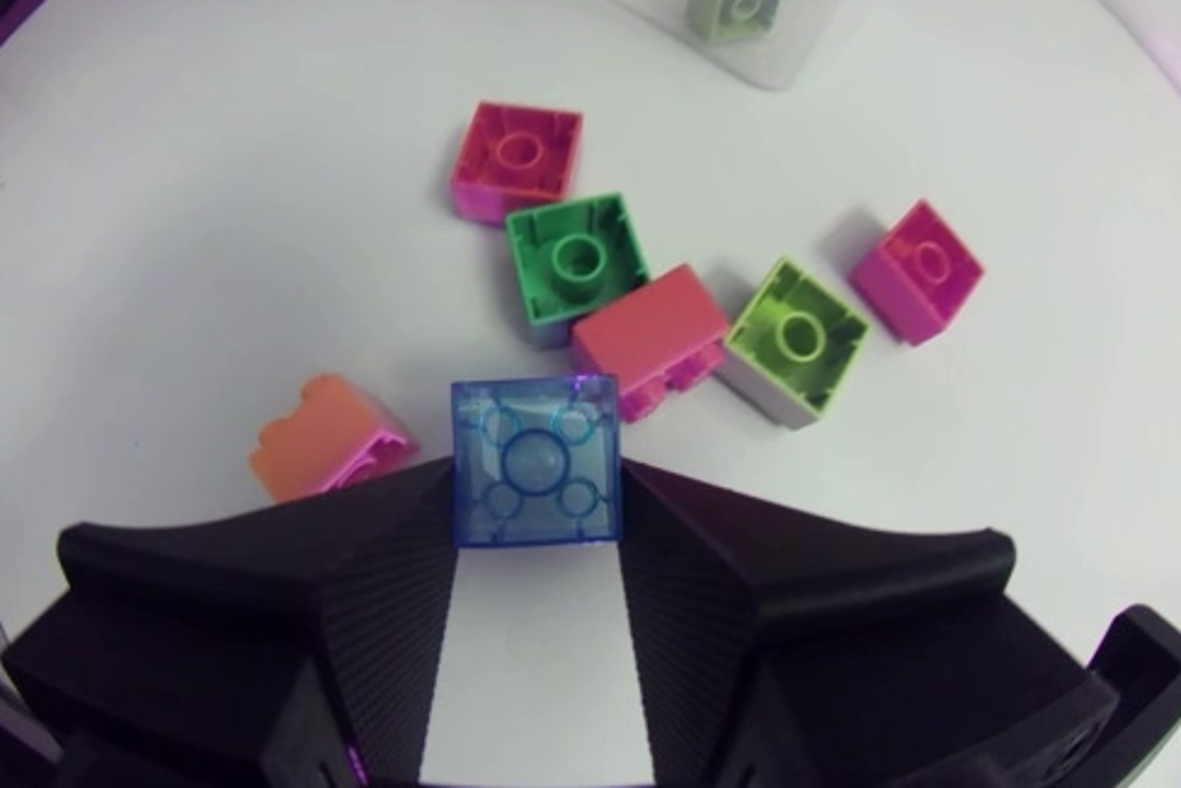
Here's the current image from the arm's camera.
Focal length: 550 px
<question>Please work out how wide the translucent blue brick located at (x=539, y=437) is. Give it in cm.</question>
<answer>3.0 cm, roughly.</answer>
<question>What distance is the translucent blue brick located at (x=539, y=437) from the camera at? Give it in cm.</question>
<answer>9.8 cm or so.</answer>
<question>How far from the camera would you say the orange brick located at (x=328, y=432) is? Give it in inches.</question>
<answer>Close to 4.5 in.</answer>
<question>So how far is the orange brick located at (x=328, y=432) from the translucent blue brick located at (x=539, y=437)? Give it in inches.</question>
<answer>roughly 2.0 in</answer>
